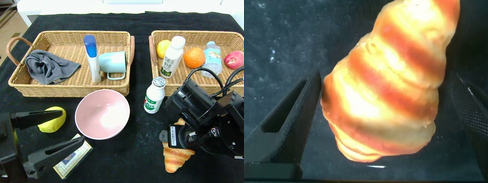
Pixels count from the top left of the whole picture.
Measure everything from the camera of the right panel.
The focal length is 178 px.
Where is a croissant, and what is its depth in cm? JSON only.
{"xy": [389, 79], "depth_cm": 9.1}
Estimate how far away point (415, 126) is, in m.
0.10
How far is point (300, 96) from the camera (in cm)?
9.8
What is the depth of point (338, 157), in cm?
18.8
